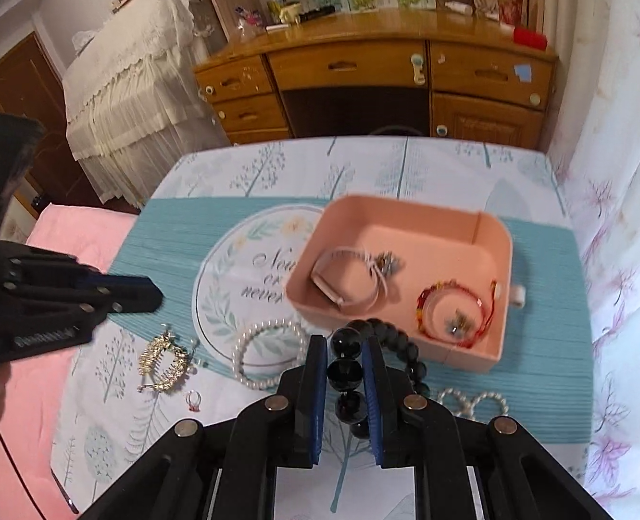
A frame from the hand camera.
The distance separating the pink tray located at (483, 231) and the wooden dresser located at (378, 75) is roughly 685 mm.
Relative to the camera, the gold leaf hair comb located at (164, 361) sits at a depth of 292 mm.
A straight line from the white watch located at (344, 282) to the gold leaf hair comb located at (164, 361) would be 224 mm long.
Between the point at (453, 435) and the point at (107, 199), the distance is 2707 mm.
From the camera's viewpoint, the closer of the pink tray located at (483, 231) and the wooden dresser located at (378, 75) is the pink tray.
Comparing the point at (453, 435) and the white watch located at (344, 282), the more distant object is the white watch located at (344, 282).
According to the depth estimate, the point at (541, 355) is 196 mm from the camera.
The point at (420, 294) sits 260 mm from the camera.
